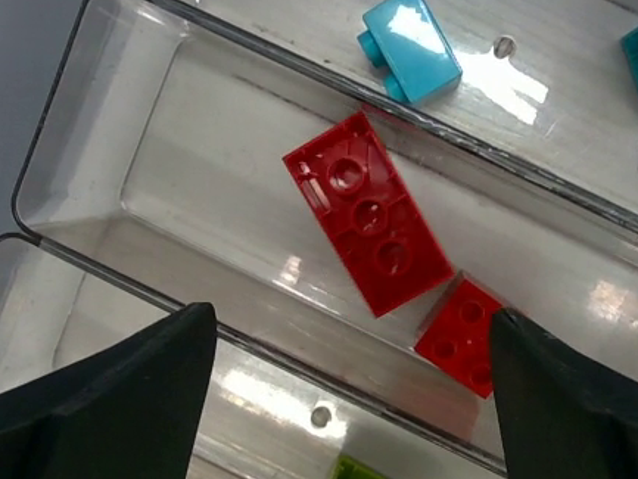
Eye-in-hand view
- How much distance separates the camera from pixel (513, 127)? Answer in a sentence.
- The distance between the lens and pixel (513, 127) is 0.20 m.
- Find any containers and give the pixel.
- (80, 96)
